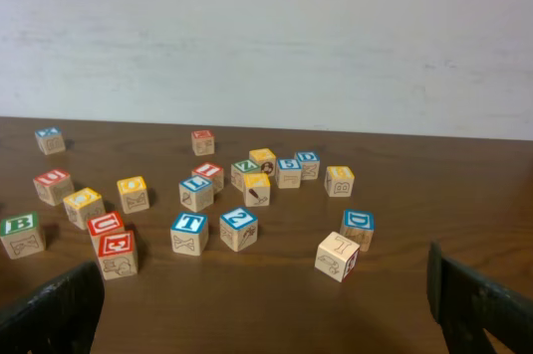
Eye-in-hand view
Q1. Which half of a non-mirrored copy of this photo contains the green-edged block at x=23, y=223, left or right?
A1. left

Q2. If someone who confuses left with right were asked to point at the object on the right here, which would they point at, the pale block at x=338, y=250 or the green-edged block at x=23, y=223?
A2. the green-edged block

